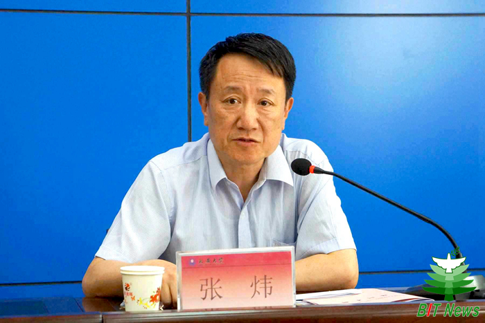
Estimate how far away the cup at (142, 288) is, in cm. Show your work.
Edges: (142, 265), (142, 311)
True span ~ 7.8 cm
Span in pixels = 311 - 265 = 46 px
Focal length ~ 1060 px
Depth = focal length * true span / span in pixels = 1060 * 7.8 / 46 = 179.7 cm
